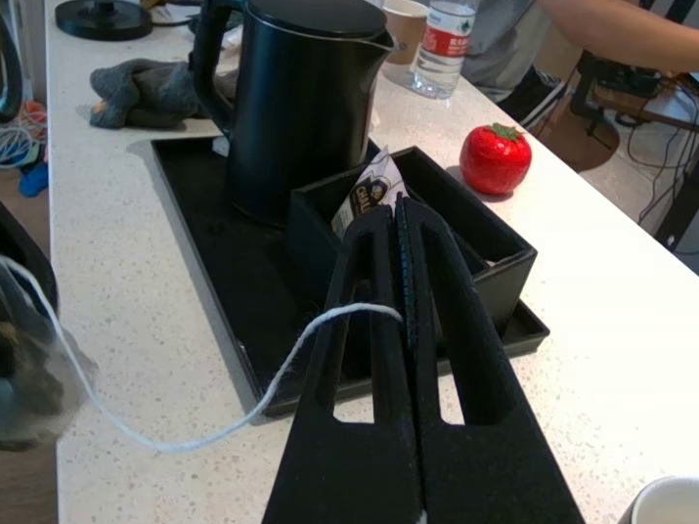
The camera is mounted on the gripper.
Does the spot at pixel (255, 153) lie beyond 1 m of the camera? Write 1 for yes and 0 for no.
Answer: 0
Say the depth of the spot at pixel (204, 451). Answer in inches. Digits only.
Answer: 15.4
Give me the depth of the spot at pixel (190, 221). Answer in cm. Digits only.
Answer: 57.0
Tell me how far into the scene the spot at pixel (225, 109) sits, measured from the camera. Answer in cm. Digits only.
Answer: 62.4
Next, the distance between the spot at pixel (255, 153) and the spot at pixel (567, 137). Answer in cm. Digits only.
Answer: 108.3
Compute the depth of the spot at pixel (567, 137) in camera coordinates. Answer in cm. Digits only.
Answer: 144.9
